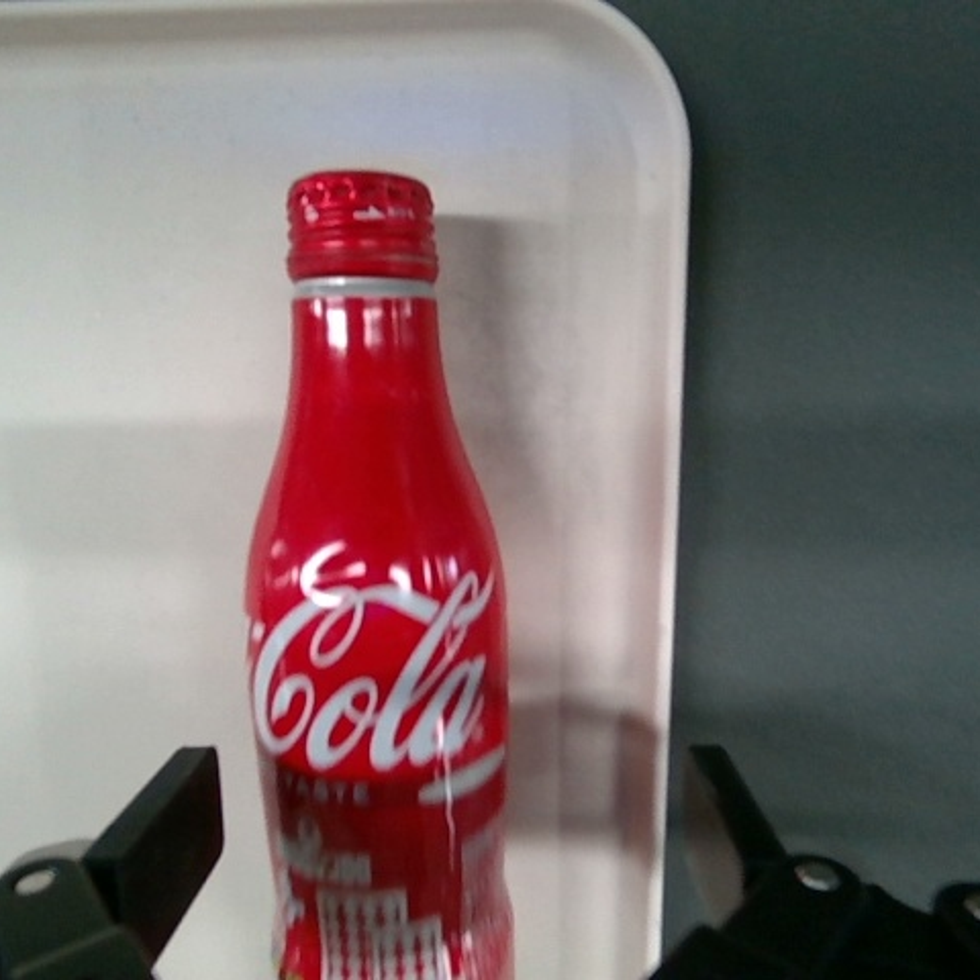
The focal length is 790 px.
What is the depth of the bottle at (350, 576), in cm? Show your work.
True size ≈ 4.8 cm
Opposite edges: (248, 579), (501, 573)
Size in pixels = √((501 − 248)² + (579 − 573)²) = 253 px
Distance = focal length × true size / size in pixels = 790 × 4.8 / 253 = 15.0 cm
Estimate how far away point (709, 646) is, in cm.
19.1
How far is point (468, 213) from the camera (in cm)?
18.1
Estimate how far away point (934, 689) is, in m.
0.19
